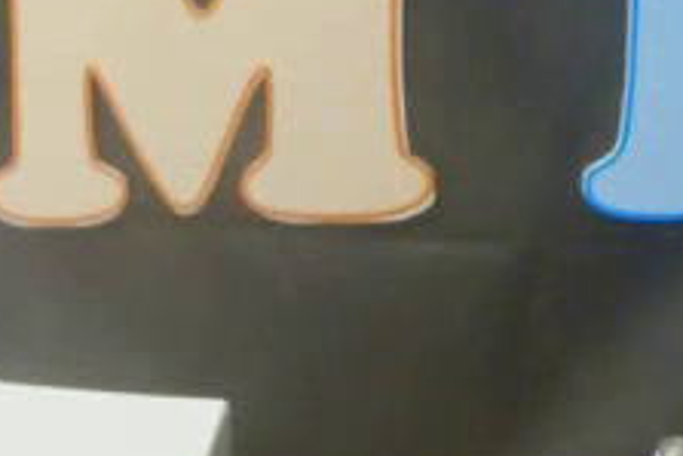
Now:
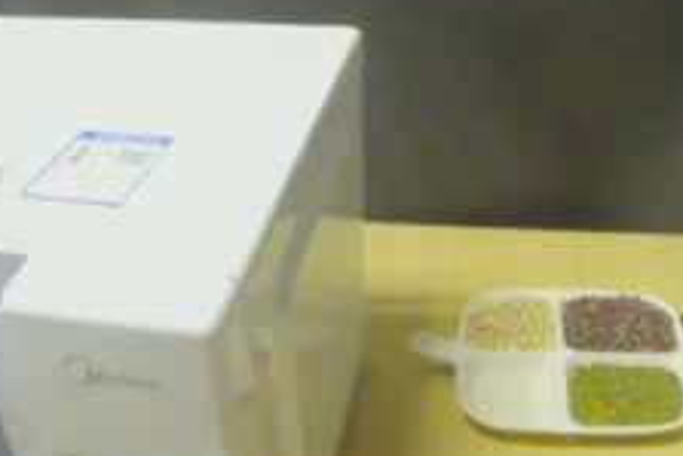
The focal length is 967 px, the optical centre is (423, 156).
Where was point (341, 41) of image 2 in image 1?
[214, 412]
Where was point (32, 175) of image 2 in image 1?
out of view
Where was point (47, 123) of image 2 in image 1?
out of view
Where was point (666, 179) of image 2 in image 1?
out of view
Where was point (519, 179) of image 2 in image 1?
out of view
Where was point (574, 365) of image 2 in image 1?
out of view
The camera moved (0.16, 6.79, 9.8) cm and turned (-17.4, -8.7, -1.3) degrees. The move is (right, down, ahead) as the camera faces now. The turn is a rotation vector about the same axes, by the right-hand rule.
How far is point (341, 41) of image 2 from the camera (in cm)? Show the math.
In image 1: (214, 412)
Lens distortion: too large to triangulate
Depth by eye ≈ 53.8 cm
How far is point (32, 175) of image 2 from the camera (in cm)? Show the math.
In image 1: out of view, so can't triangulate
Depth by eye ≈ 38.4 cm
